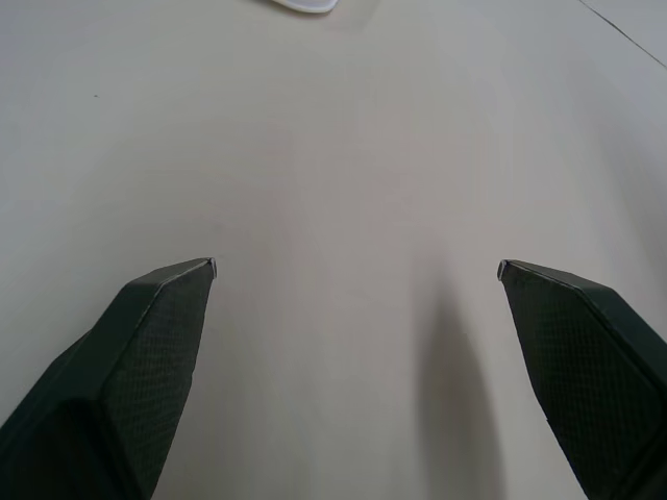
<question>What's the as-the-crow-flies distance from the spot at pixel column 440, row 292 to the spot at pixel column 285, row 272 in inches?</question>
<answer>About 1.8 inches.</answer>
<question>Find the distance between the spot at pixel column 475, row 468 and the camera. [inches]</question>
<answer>About 3.8 inches.</answer>
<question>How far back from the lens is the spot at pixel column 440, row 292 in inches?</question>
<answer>About 4.8 inches.</answer>
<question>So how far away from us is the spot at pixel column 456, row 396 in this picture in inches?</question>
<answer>About 4.2 inches.</answer>
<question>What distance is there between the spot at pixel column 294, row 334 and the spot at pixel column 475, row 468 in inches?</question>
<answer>About 2.1 inches.</answer>
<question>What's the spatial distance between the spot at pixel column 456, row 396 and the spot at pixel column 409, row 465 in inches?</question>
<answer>About 0.9 inches.</answer>
